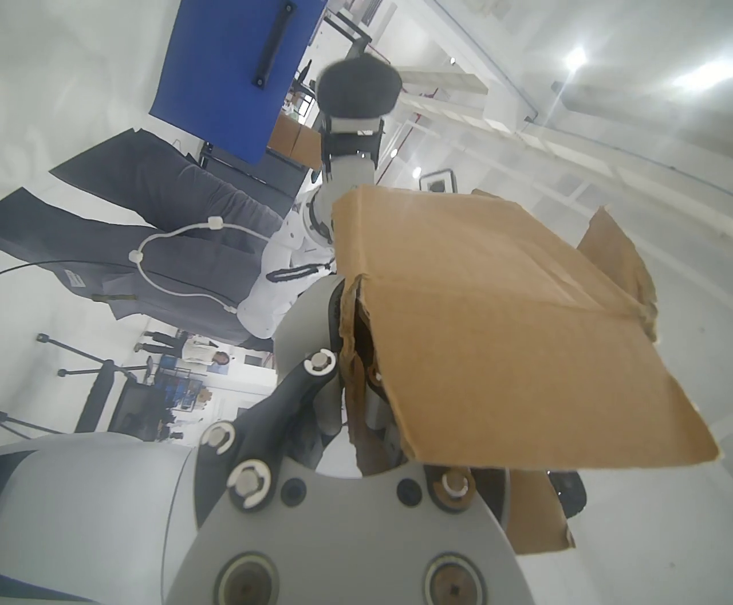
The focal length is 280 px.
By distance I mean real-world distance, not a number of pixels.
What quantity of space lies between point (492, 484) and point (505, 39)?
23.054ft

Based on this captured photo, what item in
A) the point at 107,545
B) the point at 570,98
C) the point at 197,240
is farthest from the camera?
the point at 570,98

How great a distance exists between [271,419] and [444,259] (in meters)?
0.074

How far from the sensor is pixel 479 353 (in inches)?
2.83

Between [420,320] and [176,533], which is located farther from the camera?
[176,533]

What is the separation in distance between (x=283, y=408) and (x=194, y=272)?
71.8 centimetres

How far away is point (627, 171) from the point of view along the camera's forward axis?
407.8 centimetres

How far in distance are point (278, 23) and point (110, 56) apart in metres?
0.285

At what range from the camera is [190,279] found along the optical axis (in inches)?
26.30

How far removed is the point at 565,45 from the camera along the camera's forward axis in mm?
4267

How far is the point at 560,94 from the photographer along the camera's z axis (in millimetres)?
4824

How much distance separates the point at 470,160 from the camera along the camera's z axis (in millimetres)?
6226

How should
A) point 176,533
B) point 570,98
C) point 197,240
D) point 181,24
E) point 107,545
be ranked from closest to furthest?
point 107,545 < point 176,533 < point 181,24 < point 197,240 < point 570,98

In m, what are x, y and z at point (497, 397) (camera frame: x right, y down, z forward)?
(0.034, 0.023, 0.066)

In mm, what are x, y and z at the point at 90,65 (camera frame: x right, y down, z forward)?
(-252, -223, 227)

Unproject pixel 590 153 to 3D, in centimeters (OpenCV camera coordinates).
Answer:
(404.5, -256.3, 446.7)

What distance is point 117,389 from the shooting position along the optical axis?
207.2 centimetres

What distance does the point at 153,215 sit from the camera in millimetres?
723

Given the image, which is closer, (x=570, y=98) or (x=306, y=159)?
(x=306, y=159)

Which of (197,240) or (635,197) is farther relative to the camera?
(635,197)

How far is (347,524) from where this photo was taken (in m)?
0.052

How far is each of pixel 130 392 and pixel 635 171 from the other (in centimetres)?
703.8

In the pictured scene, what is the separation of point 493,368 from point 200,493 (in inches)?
3.01
